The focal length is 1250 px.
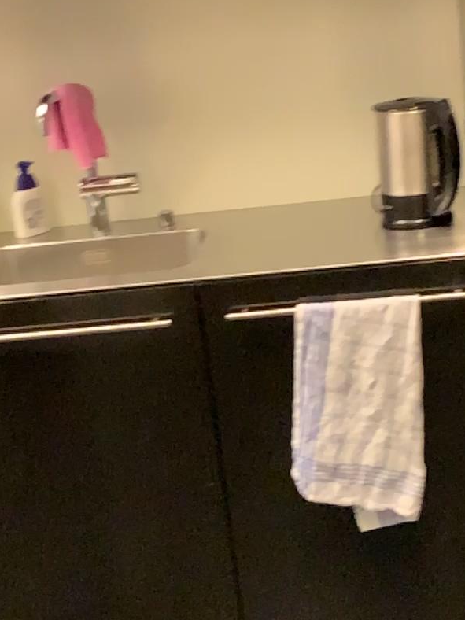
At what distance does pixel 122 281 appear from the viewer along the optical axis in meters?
2.31

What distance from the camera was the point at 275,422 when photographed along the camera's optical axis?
2302 millimetres

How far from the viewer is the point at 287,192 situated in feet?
9.17

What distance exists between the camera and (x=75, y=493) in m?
2.39

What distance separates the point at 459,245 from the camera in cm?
230

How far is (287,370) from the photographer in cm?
226

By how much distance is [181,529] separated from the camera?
94.0 inches

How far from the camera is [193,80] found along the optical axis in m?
2.75

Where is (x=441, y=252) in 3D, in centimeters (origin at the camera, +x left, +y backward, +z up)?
(-38, -227, 11)

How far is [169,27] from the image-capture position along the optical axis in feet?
8.94
